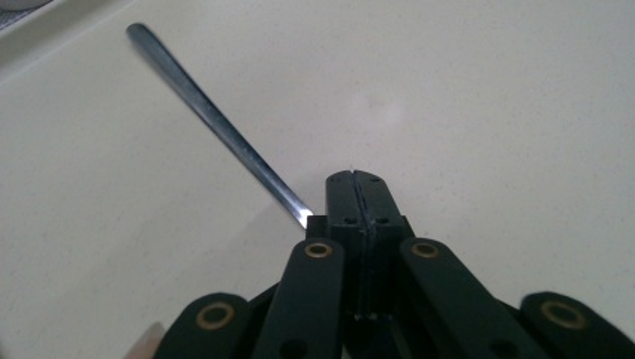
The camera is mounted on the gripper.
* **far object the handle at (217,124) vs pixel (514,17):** pixel (514,17)
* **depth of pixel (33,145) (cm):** 12.8
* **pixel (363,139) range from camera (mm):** 128
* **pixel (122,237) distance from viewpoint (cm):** 11.4
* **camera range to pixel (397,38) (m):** 0.148
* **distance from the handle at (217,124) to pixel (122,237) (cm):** 5.4
